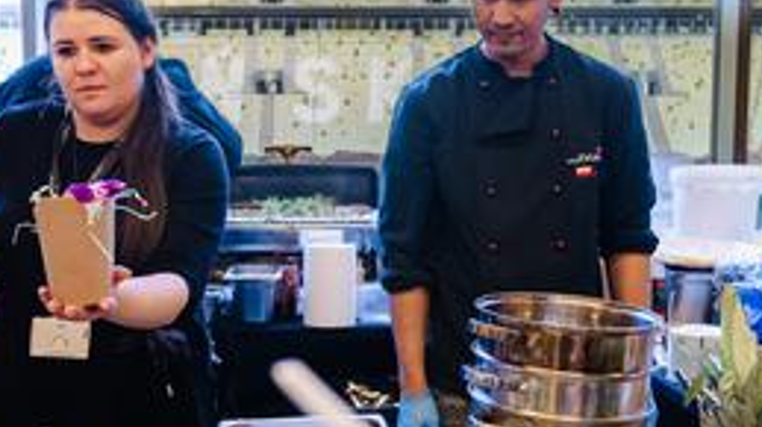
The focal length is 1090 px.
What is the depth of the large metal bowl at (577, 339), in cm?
165.1
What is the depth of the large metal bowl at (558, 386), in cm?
167.2
